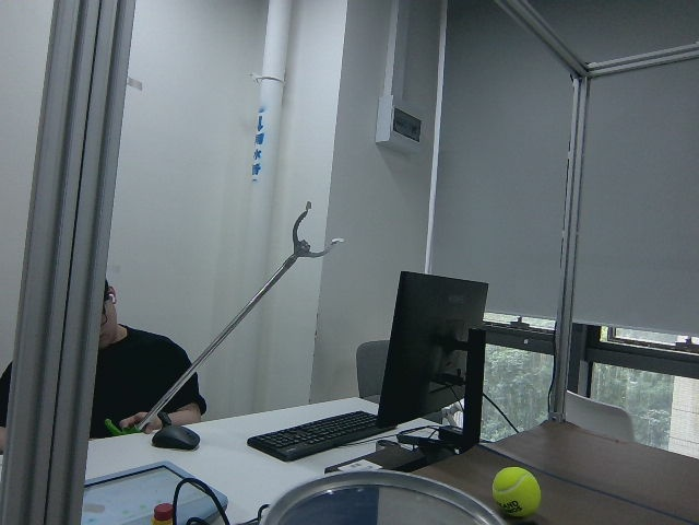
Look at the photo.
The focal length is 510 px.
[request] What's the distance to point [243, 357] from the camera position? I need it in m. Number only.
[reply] 2.62
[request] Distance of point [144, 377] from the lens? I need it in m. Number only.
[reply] 1.55
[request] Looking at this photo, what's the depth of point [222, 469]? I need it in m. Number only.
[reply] 1.04
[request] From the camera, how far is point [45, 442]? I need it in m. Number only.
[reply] 0.43
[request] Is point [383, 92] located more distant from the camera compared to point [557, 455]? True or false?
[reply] true
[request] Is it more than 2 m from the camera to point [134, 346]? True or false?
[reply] false
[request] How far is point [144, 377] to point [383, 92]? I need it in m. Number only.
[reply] 2.01
